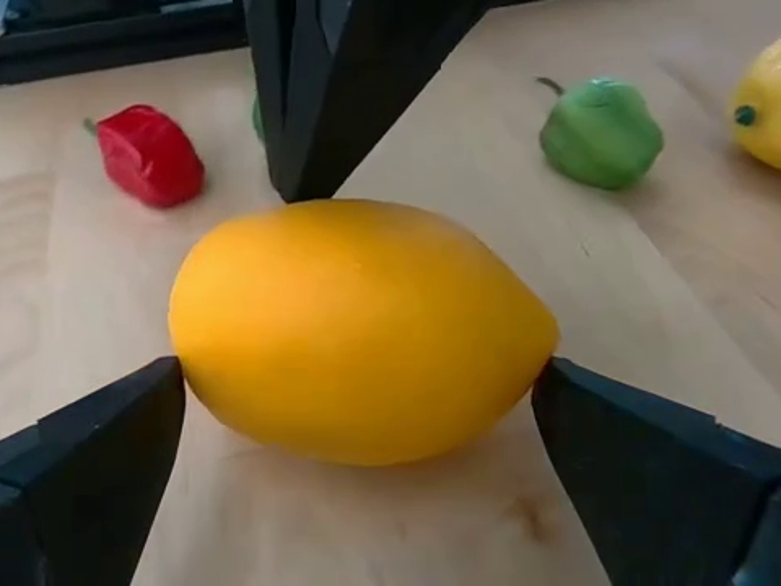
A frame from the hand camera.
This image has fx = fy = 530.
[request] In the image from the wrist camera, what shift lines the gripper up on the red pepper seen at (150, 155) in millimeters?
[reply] In the plane normal to the approach direction, the tool must move to align with the red pepper seen at (150, 155) by 61 mm to the left and 41 mm up.
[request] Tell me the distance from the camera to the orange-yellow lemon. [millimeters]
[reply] In this image, the depth of the orange-yellow lemon is roughly 83 mm.
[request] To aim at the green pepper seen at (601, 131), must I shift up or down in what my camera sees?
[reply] To face the green pepper seen at (601, 131) head-on, the arm should shift in its camera frame up.
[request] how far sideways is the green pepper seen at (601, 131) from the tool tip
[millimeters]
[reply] The left/right gap between the gripper fingers and the green pepper seen at (601, 131) measures 76 mm to the right.
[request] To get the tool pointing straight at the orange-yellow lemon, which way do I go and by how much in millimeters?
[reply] To point right at the orange-yellow lemon, I need to shift 2 mm to the left and 22 mm up.
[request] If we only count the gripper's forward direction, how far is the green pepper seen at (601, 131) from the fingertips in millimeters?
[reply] To be level with the green pepper seen at (601, 131), the gripper must still advance 70 mm.
